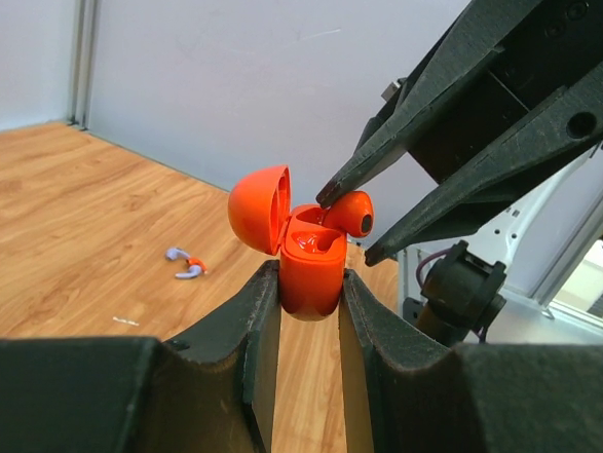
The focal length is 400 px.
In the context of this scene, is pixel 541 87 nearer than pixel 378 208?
Yes

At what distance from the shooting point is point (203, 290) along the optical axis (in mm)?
496

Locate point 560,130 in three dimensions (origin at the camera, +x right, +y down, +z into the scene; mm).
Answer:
(83, -31, 125)

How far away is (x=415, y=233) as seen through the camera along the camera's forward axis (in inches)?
4.94

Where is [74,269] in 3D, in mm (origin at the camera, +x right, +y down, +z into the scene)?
(-256, 49, 456)

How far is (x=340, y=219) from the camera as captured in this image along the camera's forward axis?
132 millimetres

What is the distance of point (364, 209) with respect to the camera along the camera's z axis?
0.13 meters

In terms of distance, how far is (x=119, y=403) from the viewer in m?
0.04

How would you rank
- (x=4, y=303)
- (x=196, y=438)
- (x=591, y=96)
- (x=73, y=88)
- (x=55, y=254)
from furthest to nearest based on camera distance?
(x=73, y=88), (x=55, y=254), (x=4, y=303), (x=591, y=96), (x=196, y=438)

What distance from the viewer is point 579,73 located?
0.458ft

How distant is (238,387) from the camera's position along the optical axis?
0.07 m

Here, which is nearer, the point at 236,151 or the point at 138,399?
the point at 138,399

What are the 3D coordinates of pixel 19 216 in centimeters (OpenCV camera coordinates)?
(-35.4, -1.3, 50.5)

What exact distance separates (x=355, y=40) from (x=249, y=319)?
704 millimetres

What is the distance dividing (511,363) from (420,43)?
2.434ft

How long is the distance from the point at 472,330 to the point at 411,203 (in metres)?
0.36

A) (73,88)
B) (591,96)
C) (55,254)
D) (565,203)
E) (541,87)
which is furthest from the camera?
(73,88)

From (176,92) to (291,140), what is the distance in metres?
0.25

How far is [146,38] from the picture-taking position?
777 millimetres

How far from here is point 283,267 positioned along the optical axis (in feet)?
0.40

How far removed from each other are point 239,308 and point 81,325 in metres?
0.36

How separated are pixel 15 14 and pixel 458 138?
78.1 cm

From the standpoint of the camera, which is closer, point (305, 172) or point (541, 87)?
point (541, 87)
